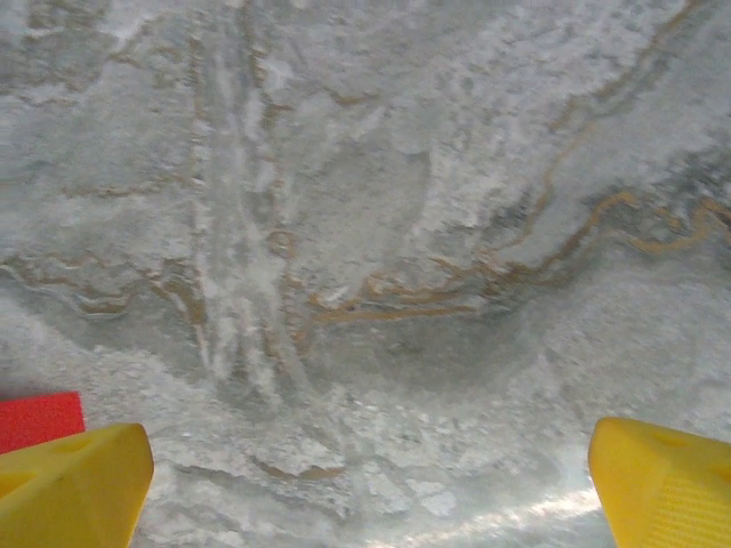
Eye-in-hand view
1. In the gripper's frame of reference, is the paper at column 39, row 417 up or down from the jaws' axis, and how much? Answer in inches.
Move the gripper 3.1 in down.
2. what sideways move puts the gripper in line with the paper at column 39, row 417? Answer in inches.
Probably 6.1 in to the left.
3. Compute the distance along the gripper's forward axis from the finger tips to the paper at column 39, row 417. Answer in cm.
About 9.1 cm, forward only.
